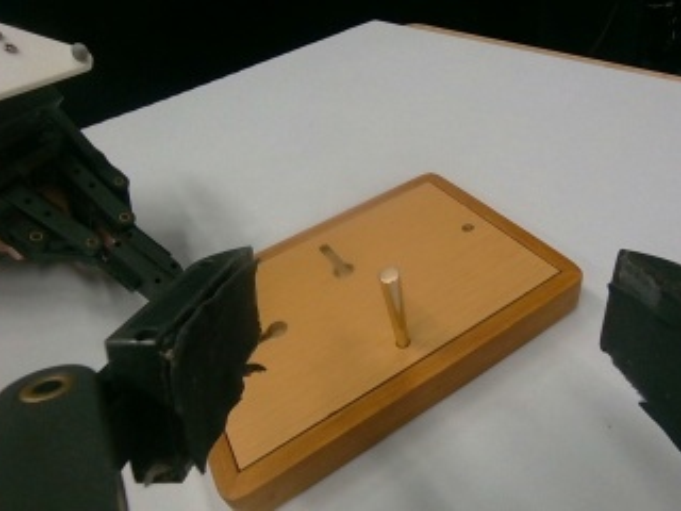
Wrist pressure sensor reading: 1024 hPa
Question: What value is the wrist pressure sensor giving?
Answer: 1024 hPa

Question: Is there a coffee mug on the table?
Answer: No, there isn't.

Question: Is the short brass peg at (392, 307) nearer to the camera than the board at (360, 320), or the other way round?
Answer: The short brass peg

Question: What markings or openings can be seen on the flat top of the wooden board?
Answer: It has a small round hole and keyhole-shaped slots cut into it.

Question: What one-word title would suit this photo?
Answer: Robotics

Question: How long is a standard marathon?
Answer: About 42.2 kilometres

